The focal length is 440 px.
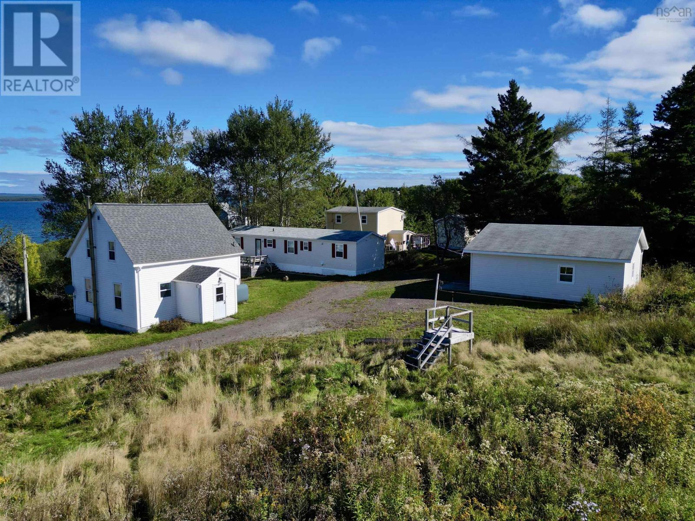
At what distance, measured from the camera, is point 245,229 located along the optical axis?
4094 cm

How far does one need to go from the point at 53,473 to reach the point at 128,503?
1.71 meters

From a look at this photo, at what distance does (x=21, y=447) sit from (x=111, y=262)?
14661 mm

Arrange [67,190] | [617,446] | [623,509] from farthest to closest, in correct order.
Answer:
[67,190]
[617,446]
[623,509]

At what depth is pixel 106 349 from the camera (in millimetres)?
18141

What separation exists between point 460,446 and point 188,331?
15.8 metres

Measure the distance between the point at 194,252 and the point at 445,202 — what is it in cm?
2692

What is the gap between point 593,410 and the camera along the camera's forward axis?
7969mm

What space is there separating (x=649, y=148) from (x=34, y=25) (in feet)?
119

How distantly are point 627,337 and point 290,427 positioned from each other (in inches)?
458

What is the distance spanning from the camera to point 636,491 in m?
5.55

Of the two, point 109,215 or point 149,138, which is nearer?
point 109,215

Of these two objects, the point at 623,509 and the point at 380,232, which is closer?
the point at 623,509

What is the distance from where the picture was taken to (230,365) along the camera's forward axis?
13062 millimetres

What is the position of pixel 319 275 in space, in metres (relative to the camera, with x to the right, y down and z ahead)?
(-2.24, 1.24, 34.94)

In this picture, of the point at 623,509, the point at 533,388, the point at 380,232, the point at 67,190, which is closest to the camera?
the point at 623,509

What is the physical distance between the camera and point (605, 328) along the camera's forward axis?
1430 centimetres

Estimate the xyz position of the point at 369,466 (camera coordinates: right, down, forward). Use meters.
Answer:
(0.31, 2.82, 5.95)

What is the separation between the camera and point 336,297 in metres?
26.3

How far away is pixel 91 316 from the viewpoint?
2295 cm

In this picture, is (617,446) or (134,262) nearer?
(617,446)

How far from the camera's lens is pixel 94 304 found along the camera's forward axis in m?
22.4

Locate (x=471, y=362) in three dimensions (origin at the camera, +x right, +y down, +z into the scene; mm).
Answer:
(3527, 2920, 12445)
